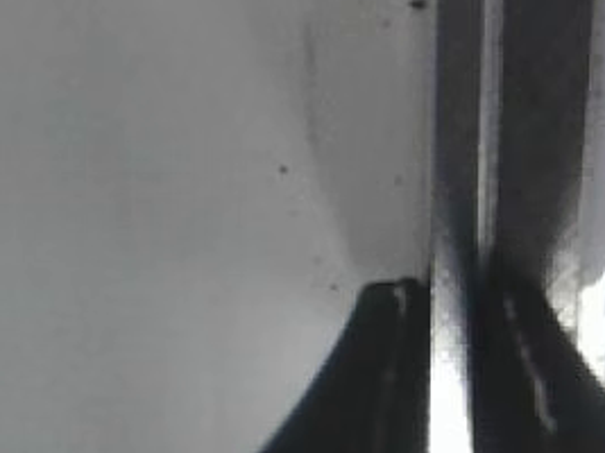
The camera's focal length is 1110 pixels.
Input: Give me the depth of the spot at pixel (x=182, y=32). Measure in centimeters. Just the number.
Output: 11.6
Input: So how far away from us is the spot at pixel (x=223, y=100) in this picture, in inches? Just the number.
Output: 4.7
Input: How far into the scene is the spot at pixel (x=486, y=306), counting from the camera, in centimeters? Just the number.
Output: 11.6
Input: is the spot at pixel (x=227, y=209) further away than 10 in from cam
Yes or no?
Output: no
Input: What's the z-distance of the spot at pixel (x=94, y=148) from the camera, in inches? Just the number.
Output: 4.8
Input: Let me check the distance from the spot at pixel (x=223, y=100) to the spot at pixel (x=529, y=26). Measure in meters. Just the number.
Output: 0.033
